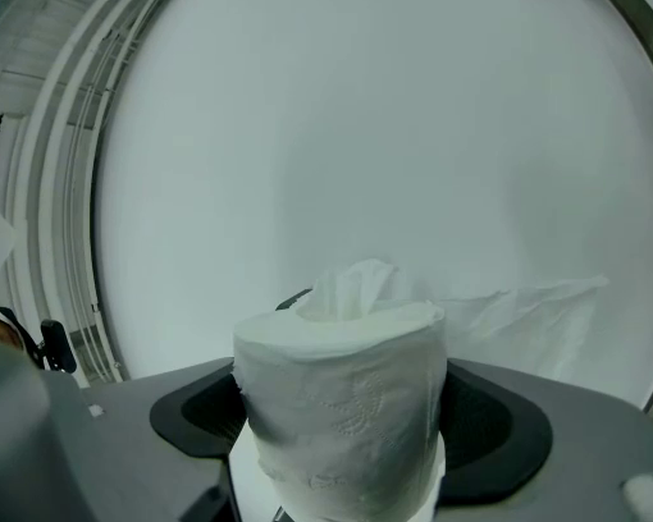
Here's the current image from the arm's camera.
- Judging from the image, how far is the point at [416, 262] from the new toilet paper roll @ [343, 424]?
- It's about 18.6 centimetres.
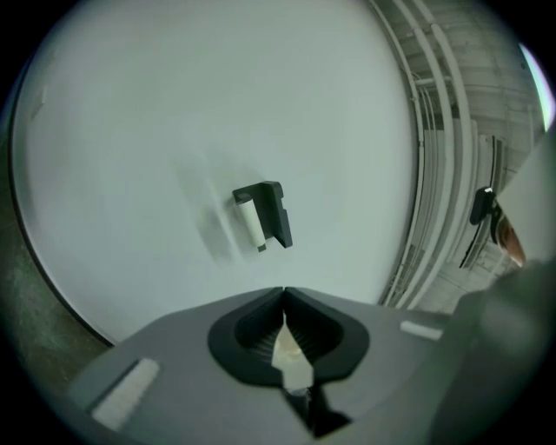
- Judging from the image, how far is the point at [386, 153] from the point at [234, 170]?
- It's about 62.3 centimetres.
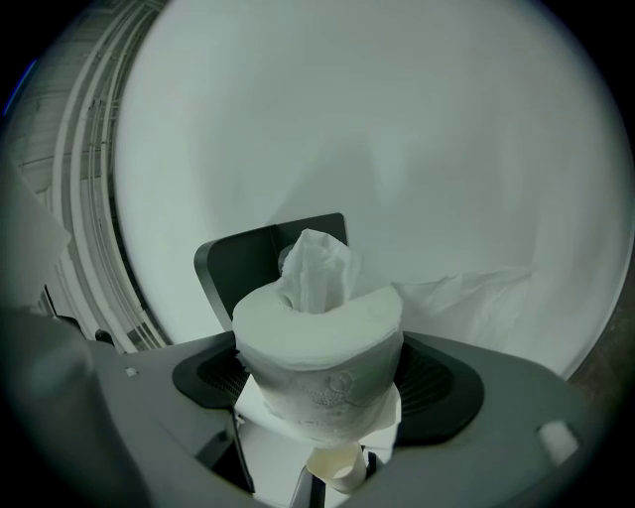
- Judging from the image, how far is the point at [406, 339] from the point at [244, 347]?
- It's about 7.6 centimetres.
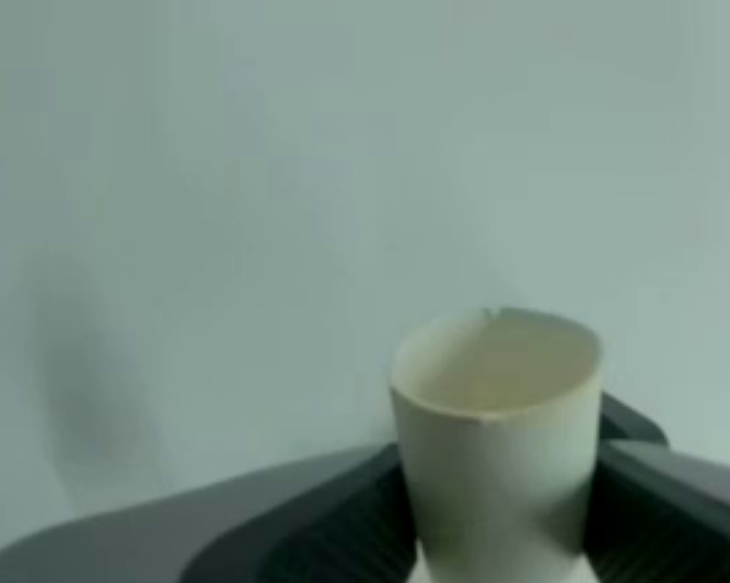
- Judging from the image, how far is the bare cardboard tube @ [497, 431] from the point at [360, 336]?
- It's about 14.0 centimetres.
